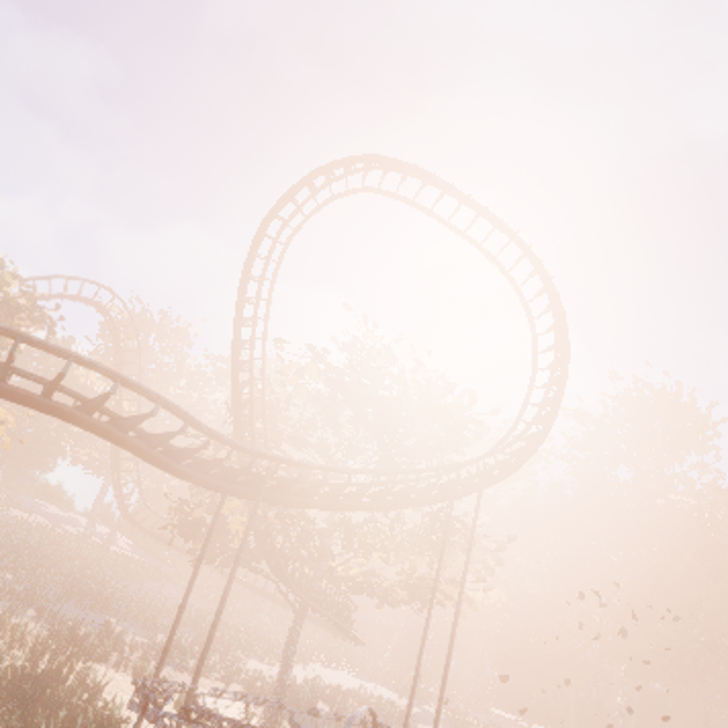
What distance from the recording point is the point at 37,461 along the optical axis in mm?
62802

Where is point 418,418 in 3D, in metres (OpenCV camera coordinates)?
(2.77, 2.63, 31.07)

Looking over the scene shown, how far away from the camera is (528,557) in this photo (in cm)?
6125

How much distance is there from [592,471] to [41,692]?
209 ft

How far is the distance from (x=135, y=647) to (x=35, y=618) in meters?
5.99

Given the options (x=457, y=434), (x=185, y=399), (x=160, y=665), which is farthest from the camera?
(x=185, y=399)

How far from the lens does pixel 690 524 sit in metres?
65.5

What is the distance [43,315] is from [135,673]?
59.0 ft

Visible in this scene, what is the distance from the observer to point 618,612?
63.5 m

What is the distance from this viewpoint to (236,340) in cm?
2686

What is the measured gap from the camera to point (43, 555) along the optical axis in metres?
52.3

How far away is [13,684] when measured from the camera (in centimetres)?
2657

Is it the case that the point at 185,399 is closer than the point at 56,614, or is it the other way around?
the point at 56,614

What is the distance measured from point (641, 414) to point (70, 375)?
6303 cm

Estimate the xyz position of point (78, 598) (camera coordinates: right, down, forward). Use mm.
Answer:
(-18959, 15983, 47016)

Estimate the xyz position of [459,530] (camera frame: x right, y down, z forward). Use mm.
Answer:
(4200, 7135, 27529)

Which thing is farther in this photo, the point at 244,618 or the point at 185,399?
the point at 185,399

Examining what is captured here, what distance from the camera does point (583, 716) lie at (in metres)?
65.8

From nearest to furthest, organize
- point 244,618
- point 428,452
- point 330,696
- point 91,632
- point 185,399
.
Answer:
point 428,452 < point 91,632 < point 330,696 < point 244,618 < point 185,399

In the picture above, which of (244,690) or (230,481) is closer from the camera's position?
(230,481)

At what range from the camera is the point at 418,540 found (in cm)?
2999

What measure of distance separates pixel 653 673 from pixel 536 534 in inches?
622

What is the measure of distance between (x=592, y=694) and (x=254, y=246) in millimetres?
62980
